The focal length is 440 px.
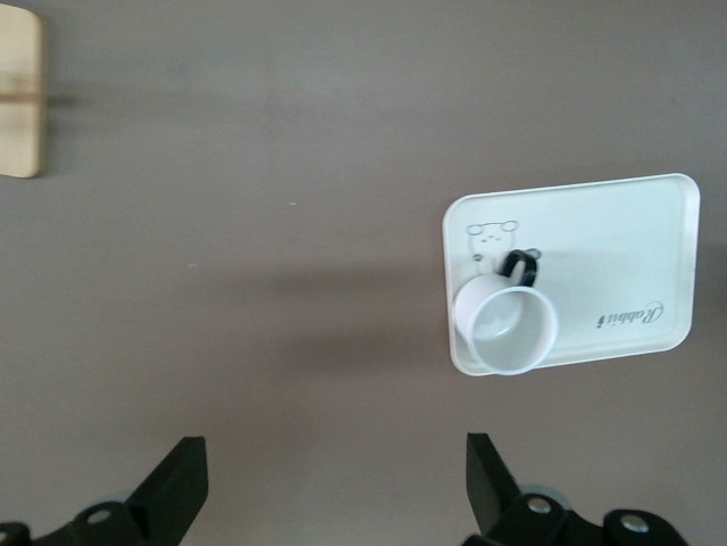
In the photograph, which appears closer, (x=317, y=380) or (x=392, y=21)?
(x=392, y=21)

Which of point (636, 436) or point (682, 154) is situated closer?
point (682, 154)

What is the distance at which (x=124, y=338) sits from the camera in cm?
50.1

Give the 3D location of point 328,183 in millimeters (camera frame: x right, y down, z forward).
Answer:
(-42, -103, 484)

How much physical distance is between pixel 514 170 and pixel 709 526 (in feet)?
1.937

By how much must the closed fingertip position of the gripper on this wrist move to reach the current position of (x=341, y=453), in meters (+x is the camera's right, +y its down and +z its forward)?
(-0.022, 0.159, 0.390)

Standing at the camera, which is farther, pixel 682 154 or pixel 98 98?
pixel 682 154

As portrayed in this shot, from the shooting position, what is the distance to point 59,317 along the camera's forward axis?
0.490 m

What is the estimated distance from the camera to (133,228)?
47.6 cm

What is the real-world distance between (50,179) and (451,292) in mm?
453

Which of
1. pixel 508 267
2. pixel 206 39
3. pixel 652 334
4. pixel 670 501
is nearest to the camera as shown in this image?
pixel 206 39

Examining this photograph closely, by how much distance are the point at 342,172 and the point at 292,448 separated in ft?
1.119

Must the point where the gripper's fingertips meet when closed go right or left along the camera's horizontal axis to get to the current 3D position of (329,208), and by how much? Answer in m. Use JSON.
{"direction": "left", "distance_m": 0.031}

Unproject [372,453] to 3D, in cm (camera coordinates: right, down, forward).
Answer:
(0.6, 22.2, 55.8)

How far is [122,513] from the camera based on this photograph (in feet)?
0.343

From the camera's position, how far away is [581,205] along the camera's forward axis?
51.2 centimetres

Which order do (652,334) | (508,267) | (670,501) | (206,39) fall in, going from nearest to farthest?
(206,39) → (508,267) → (652,334) → (670,501)

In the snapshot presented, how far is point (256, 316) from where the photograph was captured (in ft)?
1.668

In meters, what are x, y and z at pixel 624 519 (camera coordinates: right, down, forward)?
(0.057, 0.054, 0.097)

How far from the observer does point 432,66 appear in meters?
0.467

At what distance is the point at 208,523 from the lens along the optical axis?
56.0 centimetres

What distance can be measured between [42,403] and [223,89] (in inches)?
16.33

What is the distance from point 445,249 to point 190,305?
29.9 centimetres

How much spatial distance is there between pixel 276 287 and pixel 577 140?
381mm

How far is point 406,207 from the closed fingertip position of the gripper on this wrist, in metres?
0.365

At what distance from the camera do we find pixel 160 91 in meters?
0.450

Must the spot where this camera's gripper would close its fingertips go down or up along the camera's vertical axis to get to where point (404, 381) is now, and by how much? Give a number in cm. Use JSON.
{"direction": "down", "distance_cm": 6.5}
